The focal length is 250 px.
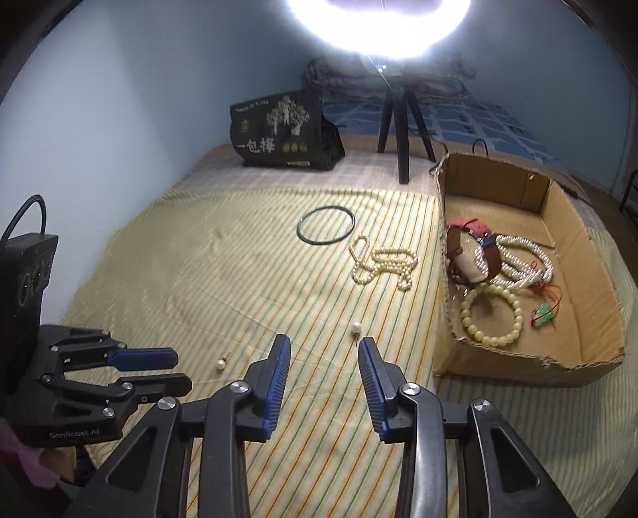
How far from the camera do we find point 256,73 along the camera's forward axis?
0.650 metres

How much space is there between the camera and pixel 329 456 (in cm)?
13.5

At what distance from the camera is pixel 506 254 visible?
201 mm

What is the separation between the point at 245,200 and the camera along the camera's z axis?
14.65 inches

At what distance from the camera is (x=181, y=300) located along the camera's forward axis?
255mm

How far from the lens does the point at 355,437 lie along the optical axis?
14.1 centimetres

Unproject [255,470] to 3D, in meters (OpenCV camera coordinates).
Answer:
(-0.048, 0.140, 0.133)

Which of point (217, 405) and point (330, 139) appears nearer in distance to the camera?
point (217, 405)

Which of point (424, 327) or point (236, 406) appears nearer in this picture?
point (236, 406)

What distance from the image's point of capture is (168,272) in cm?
29.3

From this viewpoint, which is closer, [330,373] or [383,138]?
[330,373]

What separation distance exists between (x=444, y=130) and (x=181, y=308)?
2.433 ft

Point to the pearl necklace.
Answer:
(382, 267)

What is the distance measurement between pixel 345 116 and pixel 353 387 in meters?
0.834

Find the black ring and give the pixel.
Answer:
[326, 225]

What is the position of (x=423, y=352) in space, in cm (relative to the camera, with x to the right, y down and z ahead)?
(7.9, 5.8, 17.2)

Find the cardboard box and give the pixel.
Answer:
(590, 255)

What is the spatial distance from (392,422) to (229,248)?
288 mm

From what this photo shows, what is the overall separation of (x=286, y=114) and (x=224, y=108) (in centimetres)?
42.0

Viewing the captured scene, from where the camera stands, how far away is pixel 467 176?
26.2cm
